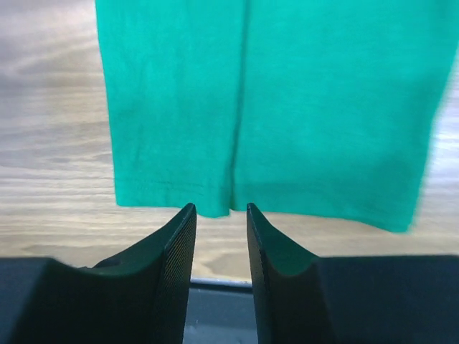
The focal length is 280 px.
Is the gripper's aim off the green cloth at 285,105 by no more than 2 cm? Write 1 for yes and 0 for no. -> 0
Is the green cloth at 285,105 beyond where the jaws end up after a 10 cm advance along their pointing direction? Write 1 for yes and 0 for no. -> 0
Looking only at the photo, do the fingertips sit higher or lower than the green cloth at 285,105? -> lower
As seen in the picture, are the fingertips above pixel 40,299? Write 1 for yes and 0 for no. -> 1
